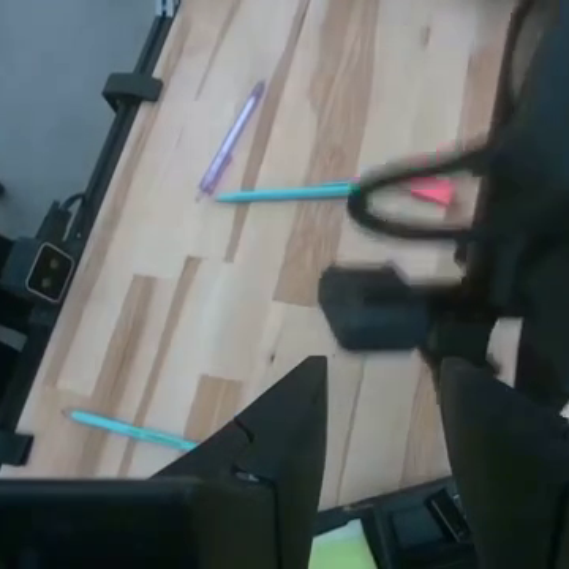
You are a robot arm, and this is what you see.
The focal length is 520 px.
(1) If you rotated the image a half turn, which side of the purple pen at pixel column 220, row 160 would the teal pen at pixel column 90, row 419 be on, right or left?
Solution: right
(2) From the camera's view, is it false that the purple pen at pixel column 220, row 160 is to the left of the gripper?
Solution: no
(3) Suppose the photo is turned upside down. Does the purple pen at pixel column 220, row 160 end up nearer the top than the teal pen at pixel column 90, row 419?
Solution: no
